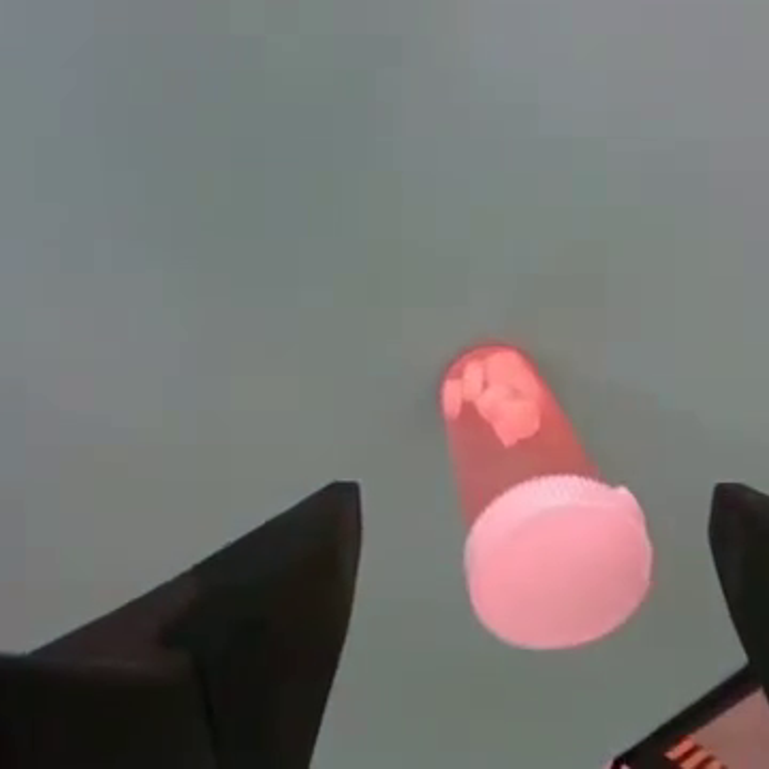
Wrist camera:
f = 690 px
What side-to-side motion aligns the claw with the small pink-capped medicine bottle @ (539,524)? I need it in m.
0.002m left.
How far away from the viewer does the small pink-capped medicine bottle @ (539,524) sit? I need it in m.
Approximately 0.088m.
